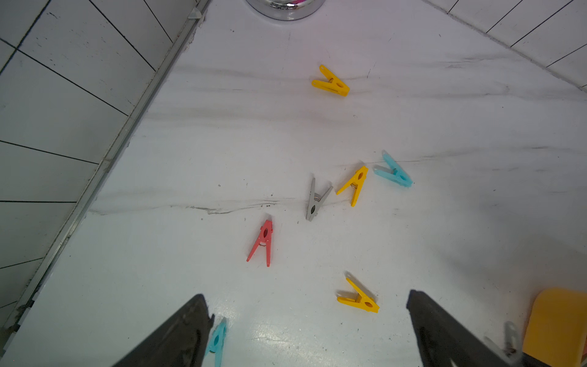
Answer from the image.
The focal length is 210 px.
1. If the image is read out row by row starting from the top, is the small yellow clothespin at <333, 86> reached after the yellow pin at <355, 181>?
no
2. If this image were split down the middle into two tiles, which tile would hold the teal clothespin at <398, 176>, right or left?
right
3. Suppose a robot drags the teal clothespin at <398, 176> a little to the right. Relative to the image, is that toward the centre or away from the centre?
away from the centre
